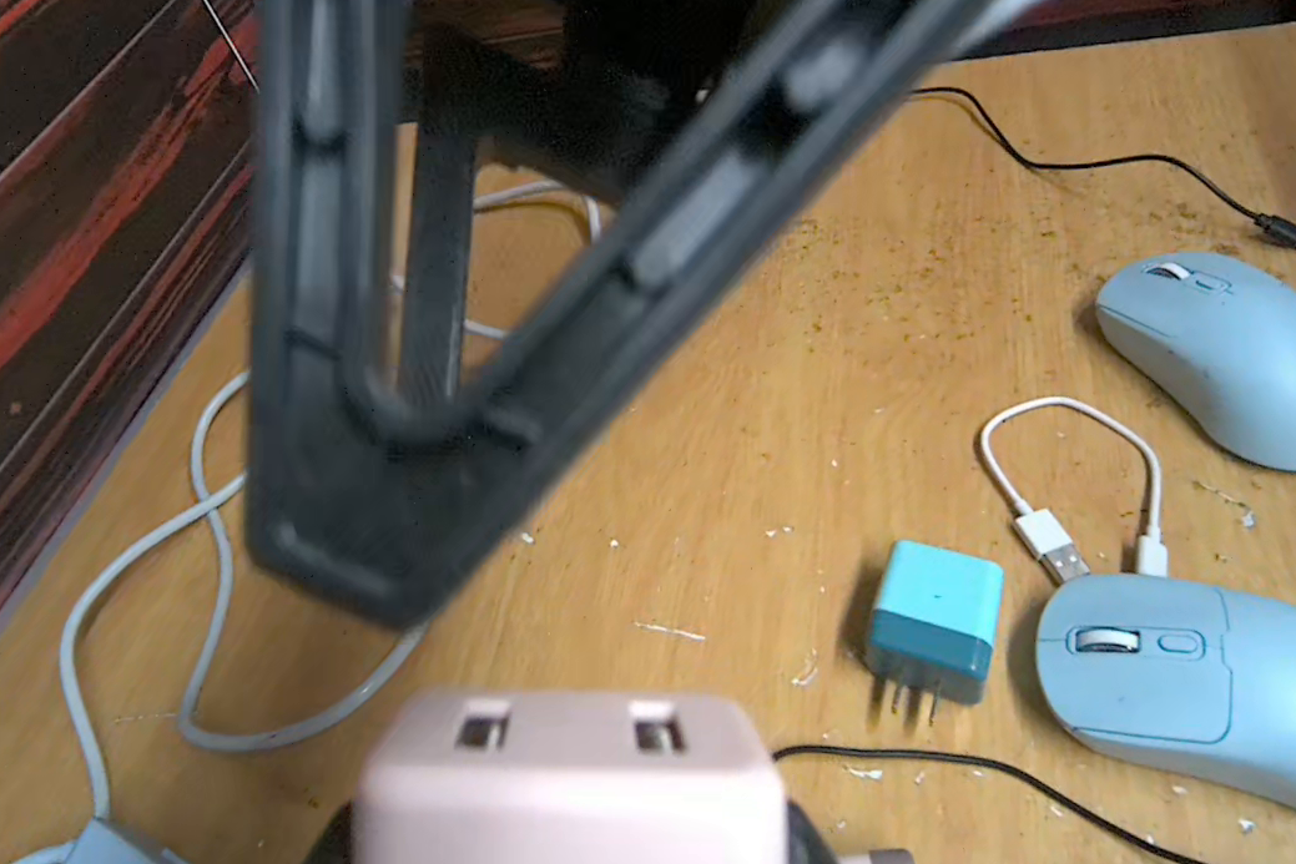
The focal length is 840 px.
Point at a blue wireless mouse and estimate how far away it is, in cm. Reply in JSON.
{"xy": [1216, 685], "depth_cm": 26.0}
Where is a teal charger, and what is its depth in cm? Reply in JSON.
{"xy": [934, 607], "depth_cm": 30.2}
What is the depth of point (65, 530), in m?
0.526
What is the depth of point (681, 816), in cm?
7.4
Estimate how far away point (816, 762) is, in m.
0.308
